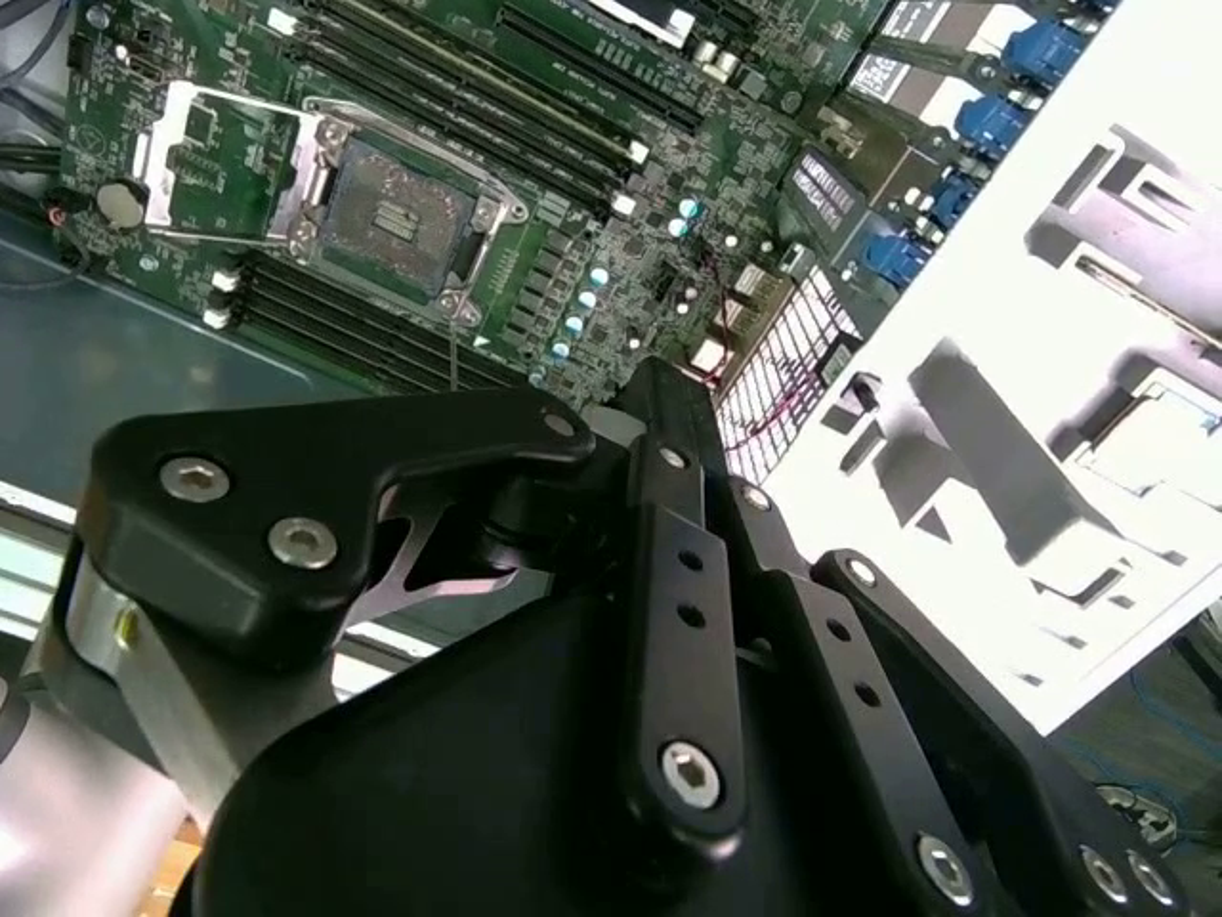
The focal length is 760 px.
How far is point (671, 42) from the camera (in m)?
0.237
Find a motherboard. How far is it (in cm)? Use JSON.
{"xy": [413, 195], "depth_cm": 33.1}
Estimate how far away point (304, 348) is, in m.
0.373
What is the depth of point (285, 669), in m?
0.074
